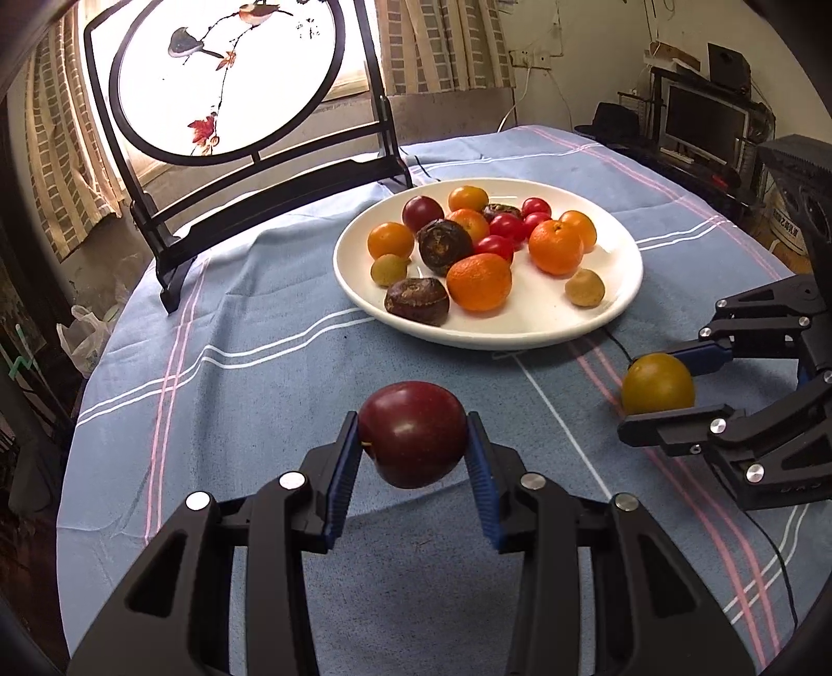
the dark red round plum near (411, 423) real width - 3.5 cm
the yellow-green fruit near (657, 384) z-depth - 10.8 cm
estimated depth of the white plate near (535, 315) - 20.9 cm
